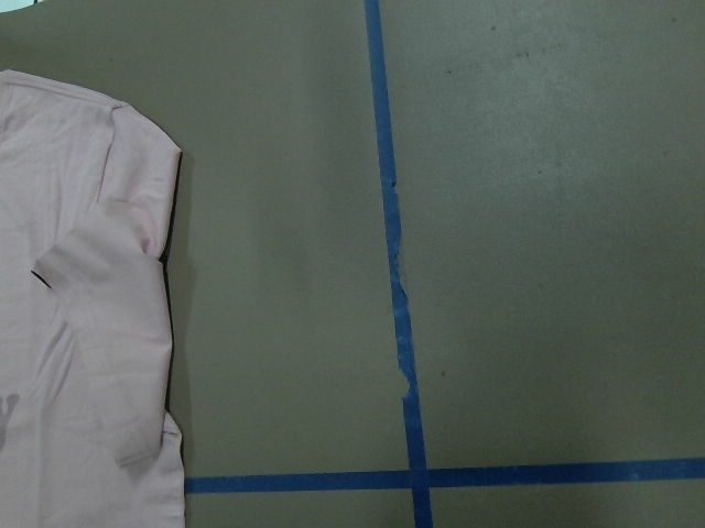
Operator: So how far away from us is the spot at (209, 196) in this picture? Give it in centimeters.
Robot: 36.0 cm
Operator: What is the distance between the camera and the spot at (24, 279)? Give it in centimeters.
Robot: 39.5 cm
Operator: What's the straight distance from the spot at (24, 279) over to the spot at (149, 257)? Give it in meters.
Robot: 0.122 m
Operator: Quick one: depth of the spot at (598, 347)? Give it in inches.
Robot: 10.8 in
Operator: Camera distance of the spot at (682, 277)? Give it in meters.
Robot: 0.268 m
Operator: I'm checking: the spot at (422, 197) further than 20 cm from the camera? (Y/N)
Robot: Y
